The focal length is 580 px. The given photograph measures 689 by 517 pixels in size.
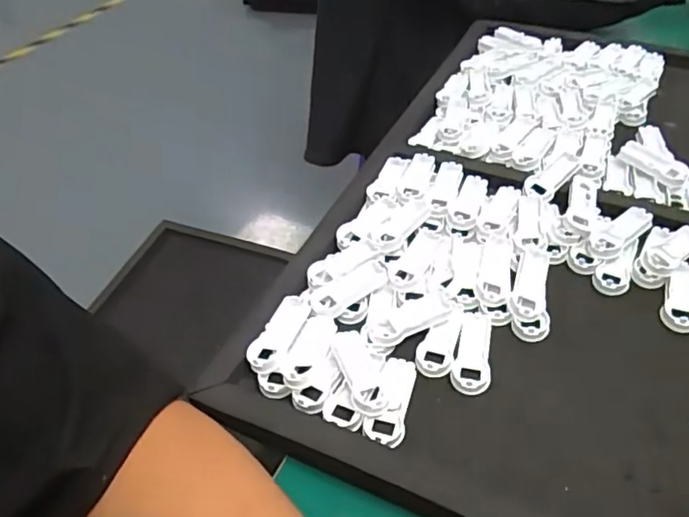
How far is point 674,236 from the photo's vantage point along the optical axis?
0.406 meters

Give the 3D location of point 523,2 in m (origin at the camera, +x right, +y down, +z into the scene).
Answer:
(0.196, -0.278, 0.628)

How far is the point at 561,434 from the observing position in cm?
32.2

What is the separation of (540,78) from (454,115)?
10.5 cm

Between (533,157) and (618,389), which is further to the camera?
(533,157)

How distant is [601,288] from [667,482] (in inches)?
5.24

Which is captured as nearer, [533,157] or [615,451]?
[615,451]

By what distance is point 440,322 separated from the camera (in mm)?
376

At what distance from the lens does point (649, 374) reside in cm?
34.7

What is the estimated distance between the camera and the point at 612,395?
338 mm

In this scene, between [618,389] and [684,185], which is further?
[684,185]

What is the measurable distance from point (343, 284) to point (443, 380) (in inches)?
3.67

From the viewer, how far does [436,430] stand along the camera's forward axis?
330 mm

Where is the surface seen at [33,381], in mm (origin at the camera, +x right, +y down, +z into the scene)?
(-135, 54, 261)

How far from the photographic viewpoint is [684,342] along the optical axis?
36.2 cm

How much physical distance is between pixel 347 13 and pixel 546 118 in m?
0.495

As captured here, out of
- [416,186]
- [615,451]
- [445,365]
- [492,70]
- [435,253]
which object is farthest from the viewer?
[492,70]

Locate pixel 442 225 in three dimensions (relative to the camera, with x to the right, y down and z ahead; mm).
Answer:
(74, -24, 433)

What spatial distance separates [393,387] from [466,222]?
0.146 meters

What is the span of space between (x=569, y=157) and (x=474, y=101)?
4.85 inches

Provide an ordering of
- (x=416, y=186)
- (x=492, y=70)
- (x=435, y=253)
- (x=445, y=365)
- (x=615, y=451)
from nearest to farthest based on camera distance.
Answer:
(x=615, y=451)
(x=445, y=365)
(x=435, y=253)
(x=416, y=186)
(x=492, y=70)

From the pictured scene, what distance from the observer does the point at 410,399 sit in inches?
13.56

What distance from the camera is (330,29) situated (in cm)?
92.5
